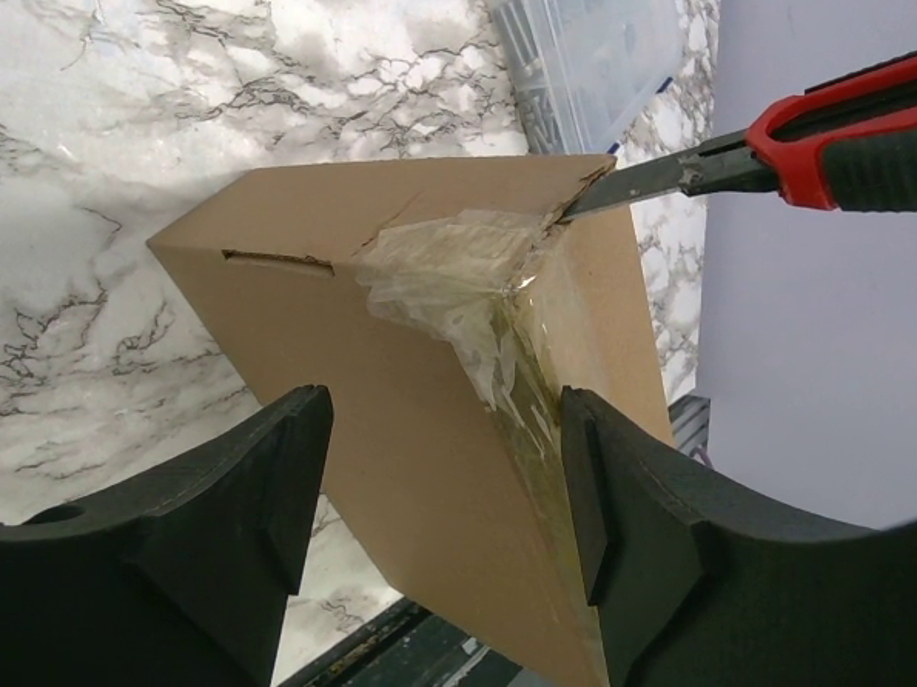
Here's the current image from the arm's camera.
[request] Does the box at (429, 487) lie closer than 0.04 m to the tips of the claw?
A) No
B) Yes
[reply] A
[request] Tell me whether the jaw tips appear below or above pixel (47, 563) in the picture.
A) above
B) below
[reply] A
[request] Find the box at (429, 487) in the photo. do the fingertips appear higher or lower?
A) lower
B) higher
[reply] B
